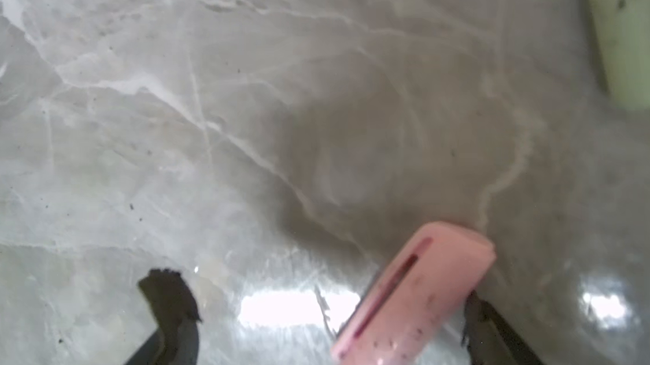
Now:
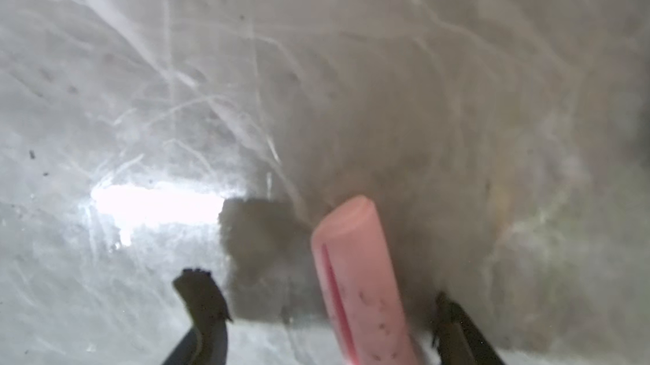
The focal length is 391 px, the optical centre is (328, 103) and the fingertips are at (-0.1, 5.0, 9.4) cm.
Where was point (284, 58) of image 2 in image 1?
[271, 91]
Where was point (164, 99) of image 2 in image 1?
[202, 144]
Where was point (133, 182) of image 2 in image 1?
[193, 213]
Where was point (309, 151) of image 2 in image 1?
[305, 158]
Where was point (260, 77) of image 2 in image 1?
[259, 110]
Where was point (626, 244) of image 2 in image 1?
[609, 180]
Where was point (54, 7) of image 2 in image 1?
[132, 99]
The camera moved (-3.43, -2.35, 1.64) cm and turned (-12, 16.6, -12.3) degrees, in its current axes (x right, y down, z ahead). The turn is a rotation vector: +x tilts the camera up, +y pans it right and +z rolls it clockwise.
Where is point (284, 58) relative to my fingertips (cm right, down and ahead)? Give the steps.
Match in image 1: (271, 91)
Lens distortion: small
Corrected for the turn = (271, 91) rotated by (12, -16.6, 12.3) degrees = (157, -25)
Disparity in x = 157 - 284 = -127 px
Pixels from centre = 157 - 328 = -171 px
Depth = (focal length * move right - pixels from centre * move ahead) / disparity = (391 * (-3.43) - (-171) * 1.64) / (-127) = (-1341.13 - (-280.44)) / (-127) = -1060.69 / (-127) = 8.4 cm
Right of the camera = (x - centre x) * depth / focal length = (284 - 328) * 8.4 / 391 = -0.9 cm
Down from the camera = (y - centre y) * depth / focal length = (58 - 103) * 8.4 / 391 = -1.0 cm
Offset = (right, down, depth) - fingertips = (-0.9, -1.0, 8.4) - (-0.1, 5.0, 9.4) = (-0.8, -6.0, -1.0) cm
Between the fingers? no
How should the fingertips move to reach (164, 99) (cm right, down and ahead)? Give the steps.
Match in image 1: (202, 144)
Lens distortion: small
Corrected for the turn = (202, 144) rotated by (12, -16.6, 12.3) degrees = (61, 16)
Disparity in x = 61 - 164 = -103 px
Pixels from centre = 61 - 328 = -267 px
Depth = (focal length * move right - pixels from centre * move ahead) / disparity = (391 * (-3.43) - (-267) * 1.64) / (-103) = (-1341.13 - (-437.88)) / (-103) = -903.25 / (-103) = 8.8 cm
Right of the camera = (x - centre x) * depth / focal length = (164 - 328) * 8.8 / 391 = -3.7 cm
Down from the camera = (y - centre y) * depth / focal length = (99 - 103) * 8.8 / 391 = -0.1 cm
Offset = (right, down, depth) - fingertips = (-3.7, -0.1, 8.8) - (-0.1, 5.0, 9.4) = (-3.6, -5.1, -0.6) cm
Between the fingers? no
